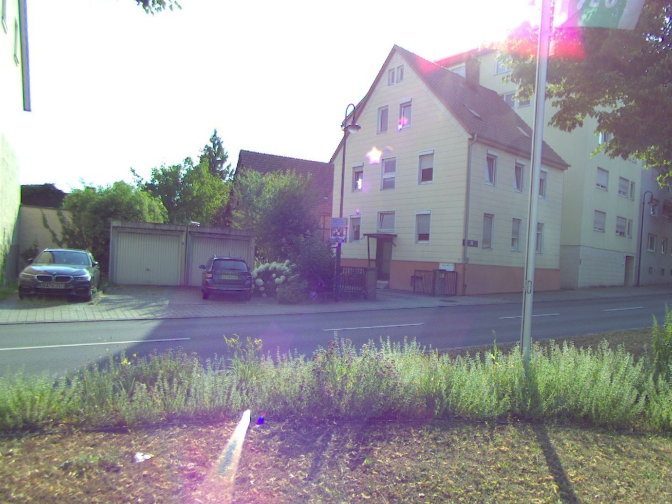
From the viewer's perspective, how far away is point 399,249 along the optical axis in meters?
24.5

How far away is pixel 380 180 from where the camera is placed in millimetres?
26033

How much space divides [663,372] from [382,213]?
74.5 ft

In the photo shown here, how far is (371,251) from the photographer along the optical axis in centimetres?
2621

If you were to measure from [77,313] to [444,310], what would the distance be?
1032cm

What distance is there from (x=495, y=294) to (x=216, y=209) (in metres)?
26.3

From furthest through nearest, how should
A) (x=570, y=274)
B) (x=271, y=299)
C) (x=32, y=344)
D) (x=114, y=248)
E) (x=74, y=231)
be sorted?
1. (x=570, y=274)
2. (x=74, y=231)
3. (x=114, y=248)
4. (x=271, y=299)
5. (x=32, y=344)

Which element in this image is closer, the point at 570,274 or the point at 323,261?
the point at 323,261

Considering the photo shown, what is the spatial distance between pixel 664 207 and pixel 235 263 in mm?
45249

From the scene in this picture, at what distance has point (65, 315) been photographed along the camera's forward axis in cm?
1127

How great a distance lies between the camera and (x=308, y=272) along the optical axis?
17.3m

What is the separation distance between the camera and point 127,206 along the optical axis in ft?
70.7

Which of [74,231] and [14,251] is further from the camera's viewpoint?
[74,231]

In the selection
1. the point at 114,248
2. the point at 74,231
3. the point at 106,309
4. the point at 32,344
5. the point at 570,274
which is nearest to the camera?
the point at 32,344

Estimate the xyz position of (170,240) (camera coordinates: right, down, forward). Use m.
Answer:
(-7.07, -0.45, 20.28)

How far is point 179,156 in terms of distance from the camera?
40958 millimetres

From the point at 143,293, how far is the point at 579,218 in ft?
84.9

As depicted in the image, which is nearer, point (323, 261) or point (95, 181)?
point (323, 261)

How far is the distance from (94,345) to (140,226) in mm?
13055

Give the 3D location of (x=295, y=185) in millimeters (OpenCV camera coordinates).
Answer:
(-1687, -2646, 20006)

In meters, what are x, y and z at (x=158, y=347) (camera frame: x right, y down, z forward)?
(-2.92, 1.51, 7.80)

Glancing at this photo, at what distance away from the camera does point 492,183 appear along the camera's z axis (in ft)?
77.0

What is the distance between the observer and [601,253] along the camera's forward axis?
1284 inches
